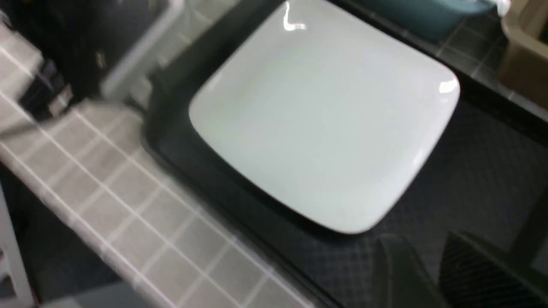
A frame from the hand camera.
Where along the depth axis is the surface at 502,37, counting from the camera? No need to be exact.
Somewhere near 49 centimetres.

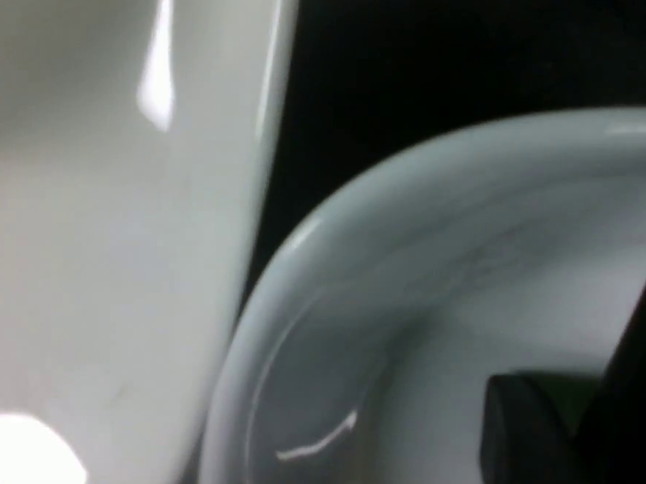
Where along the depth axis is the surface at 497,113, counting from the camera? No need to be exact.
Somewhere near 10 centimetres.

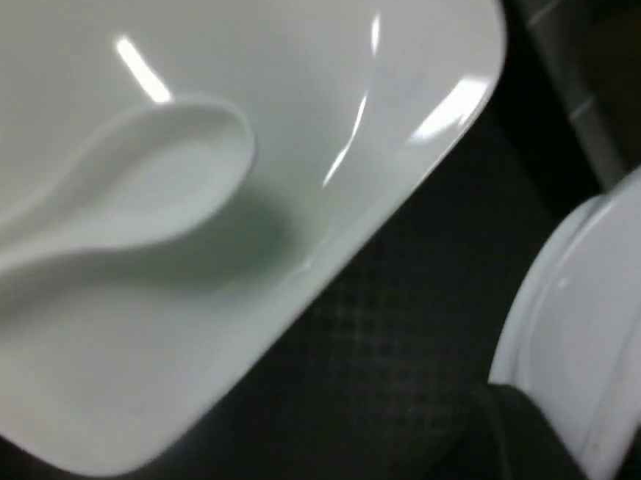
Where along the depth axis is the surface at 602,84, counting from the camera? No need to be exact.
Somewhere near 31 centimetres.

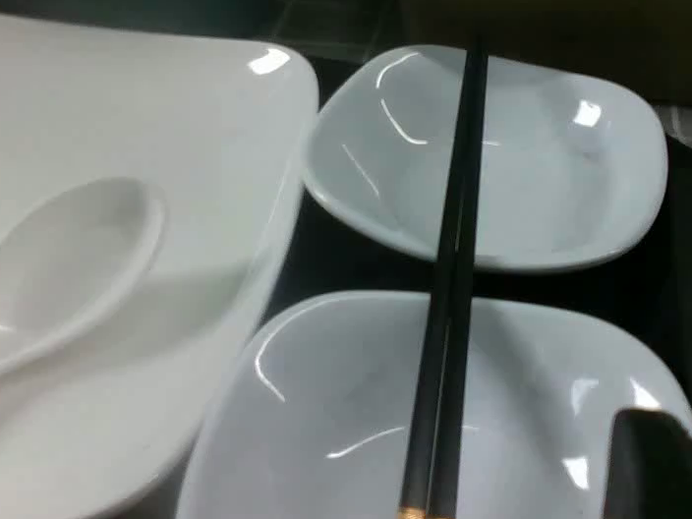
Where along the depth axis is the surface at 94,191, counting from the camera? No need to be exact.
Somewhere near 33 centimetres.

